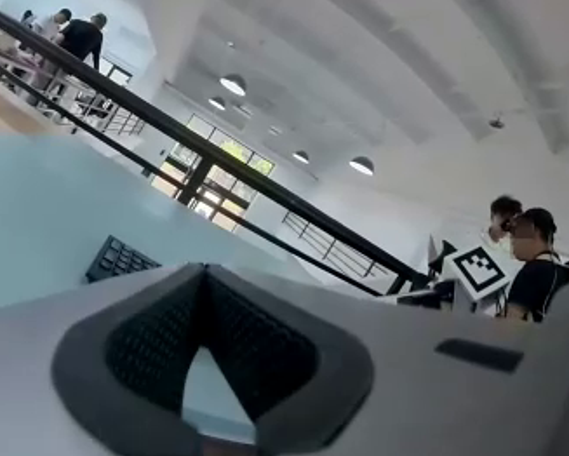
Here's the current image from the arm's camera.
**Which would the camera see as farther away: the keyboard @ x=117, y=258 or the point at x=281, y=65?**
the point at x=281, y=65

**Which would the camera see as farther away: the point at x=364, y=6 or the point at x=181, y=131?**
the point at x=364, y=6

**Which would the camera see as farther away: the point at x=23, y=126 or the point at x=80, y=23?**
the point at x=80, y=23

